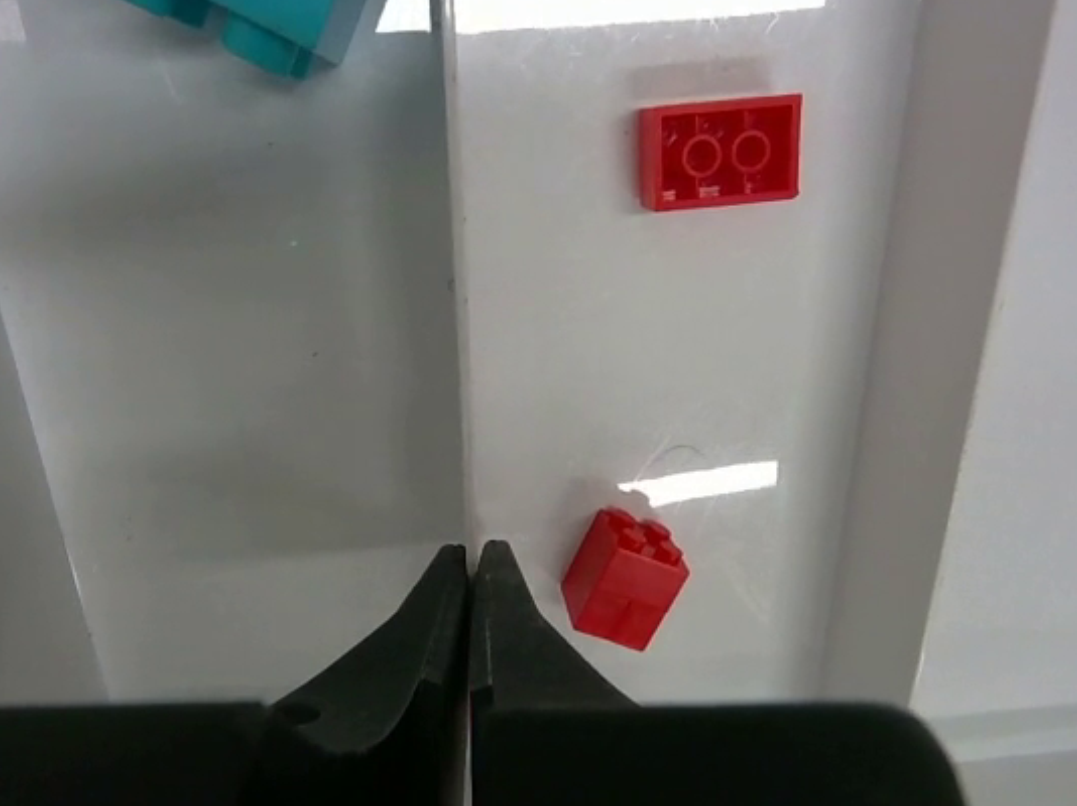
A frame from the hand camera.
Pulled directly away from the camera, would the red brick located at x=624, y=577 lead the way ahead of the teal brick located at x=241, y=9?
yes

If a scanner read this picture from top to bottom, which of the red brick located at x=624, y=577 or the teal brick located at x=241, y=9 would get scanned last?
the red brick

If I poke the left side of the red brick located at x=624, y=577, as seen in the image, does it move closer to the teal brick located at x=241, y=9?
no

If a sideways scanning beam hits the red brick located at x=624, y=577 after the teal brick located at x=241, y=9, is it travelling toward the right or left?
right

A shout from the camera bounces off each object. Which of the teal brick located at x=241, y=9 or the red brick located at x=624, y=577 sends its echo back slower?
the red brick

